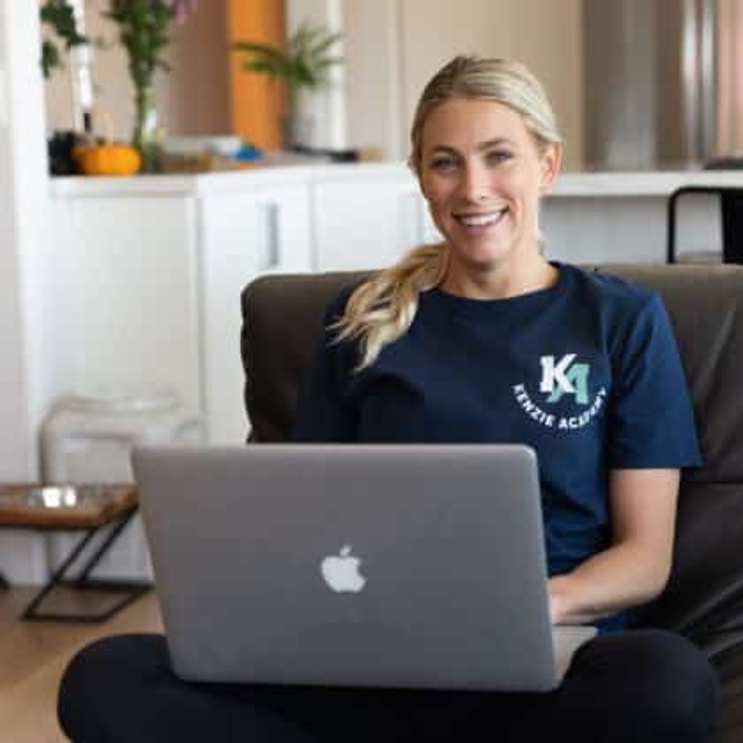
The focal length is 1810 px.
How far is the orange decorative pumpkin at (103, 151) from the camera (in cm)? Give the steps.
Endpoints: (73, 154), (140, 154)
Physical span ≈ 17.4 cm
Span in pixels = 140 - 73 = 67 px
Depth = focal length × physical span / span in pixels = 1810 × 17.4 / 67 = 470.1 cm
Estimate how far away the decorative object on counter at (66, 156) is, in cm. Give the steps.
Endpoints: (65, 130), (65, 176)
Physical span ≈ 12.2 cm
Span in pixels = 176 - 130 = 46 px
Depth = focal length × physical span / span in pixels = 1810 × 12.2 / 46 = 480.0 cm
